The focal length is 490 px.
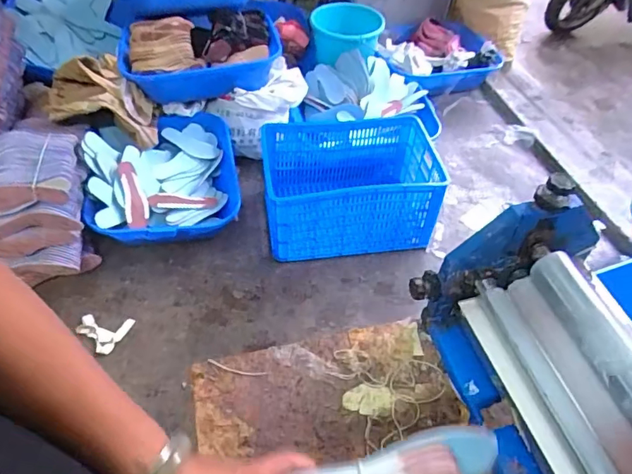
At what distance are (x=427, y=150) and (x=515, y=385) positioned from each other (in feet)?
4.382

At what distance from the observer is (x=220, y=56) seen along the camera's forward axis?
5.962ft

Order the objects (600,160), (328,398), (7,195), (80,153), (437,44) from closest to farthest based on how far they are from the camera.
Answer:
1. (328,398)
2. (7,195)
3. (80,153)
4. (600,160)
5. (437,44)

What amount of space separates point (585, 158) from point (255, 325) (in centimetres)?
165.0

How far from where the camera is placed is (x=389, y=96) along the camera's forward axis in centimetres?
226.7

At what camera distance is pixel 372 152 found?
6.268 ft

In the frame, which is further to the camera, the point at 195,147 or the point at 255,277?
the point at 195,147

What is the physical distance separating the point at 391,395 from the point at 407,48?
213.8cm

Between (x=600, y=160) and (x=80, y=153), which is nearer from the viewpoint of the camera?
(x=80, y=153)

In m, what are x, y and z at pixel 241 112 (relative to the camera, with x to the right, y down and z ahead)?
(-0.293, -0.490, 1.917)

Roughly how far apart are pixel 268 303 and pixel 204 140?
748 millimetres

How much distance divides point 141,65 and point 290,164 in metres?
0.649

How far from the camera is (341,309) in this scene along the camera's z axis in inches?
62.55

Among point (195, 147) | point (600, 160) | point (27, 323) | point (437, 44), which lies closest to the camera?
point (27, 323)

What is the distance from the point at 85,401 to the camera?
1.135 ft

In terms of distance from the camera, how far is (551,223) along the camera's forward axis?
621mm

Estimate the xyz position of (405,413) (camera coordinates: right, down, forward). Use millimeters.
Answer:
(120, 237, 653)

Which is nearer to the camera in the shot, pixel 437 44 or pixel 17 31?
pixel 17 31

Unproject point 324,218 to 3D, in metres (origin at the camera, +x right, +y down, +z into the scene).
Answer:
(0.029, -0.061, 1.647)

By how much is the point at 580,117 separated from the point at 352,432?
2297 millimetres

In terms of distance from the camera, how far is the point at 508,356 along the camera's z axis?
0.619m

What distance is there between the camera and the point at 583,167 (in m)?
2.139

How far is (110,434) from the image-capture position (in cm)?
34.9
